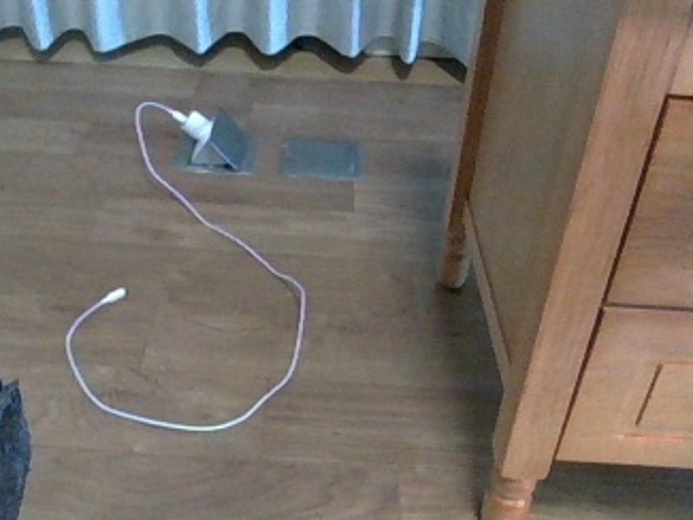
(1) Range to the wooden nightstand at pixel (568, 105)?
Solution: 54.9 centimeters.
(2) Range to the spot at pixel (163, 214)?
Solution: 112.5 centimeters.
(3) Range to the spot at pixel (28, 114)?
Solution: 133.8 centimeters.
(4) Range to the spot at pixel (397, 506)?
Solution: 76.1 centimeters.
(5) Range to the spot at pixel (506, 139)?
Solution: 75.1 centimeters.
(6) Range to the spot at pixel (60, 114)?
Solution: 134.7 centimeters.
